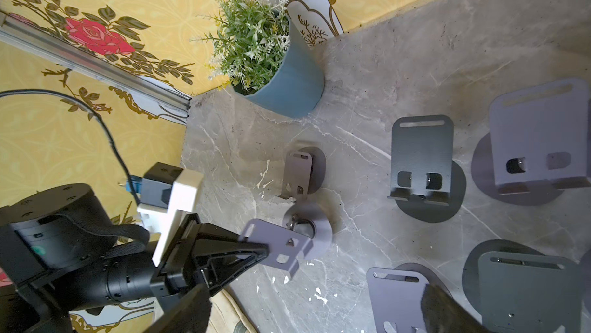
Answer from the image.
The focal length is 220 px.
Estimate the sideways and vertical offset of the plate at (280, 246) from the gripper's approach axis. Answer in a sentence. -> The sideways and vertical offset from the gripper's axis to the plate at (280, 246) is 3.8 centimetres left and 9.6 centimetres down.
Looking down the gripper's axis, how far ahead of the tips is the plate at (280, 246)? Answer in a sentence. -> For the fingertips to be even with the plate at (280, 246), the arm must advance 12.8 centimetres.
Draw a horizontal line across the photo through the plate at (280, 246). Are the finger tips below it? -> Yes.
